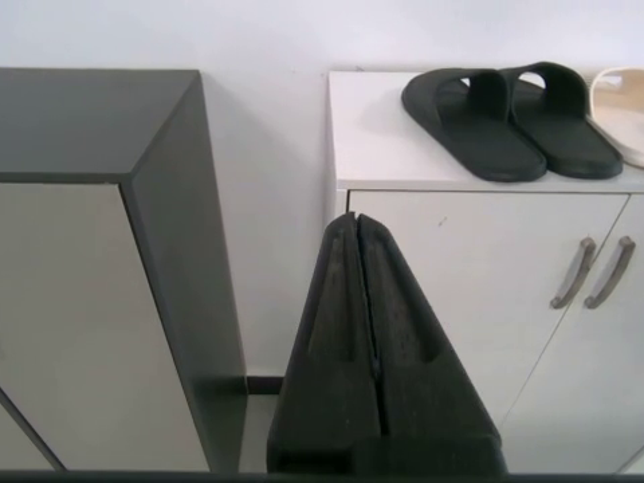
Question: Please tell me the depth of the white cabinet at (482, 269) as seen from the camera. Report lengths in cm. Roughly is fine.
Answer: 41

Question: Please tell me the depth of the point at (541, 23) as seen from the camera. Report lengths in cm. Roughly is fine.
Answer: 50

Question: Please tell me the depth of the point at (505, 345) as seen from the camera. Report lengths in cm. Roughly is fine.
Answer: 49

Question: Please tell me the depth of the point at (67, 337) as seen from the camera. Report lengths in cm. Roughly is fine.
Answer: 48

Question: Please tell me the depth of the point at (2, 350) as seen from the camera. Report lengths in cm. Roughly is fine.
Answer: 50

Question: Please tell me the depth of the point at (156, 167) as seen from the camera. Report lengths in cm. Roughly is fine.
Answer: 40

